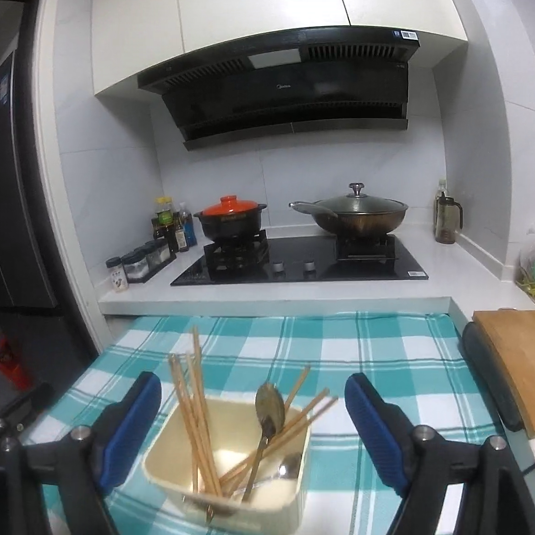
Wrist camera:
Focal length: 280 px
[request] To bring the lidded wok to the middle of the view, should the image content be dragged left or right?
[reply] Left
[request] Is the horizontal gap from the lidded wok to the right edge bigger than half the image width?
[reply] No
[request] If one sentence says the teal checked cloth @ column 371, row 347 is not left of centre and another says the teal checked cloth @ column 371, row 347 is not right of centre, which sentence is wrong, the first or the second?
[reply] The second
